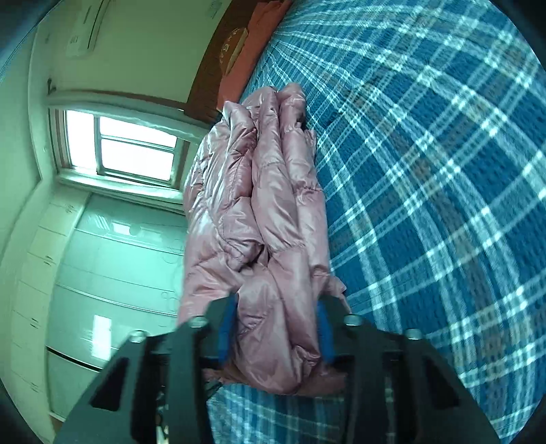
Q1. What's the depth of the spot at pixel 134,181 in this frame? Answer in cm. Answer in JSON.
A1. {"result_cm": 213.4}

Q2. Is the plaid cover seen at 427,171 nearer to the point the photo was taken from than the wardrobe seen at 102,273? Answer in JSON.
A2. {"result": true}

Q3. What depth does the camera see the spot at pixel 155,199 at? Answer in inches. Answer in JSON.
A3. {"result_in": 85.3}

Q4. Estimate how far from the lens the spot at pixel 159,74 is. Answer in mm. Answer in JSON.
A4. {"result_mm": 1263}

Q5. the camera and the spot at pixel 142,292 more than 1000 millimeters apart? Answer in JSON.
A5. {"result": true}

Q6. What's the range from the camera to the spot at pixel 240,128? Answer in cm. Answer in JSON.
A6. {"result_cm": 18.3}

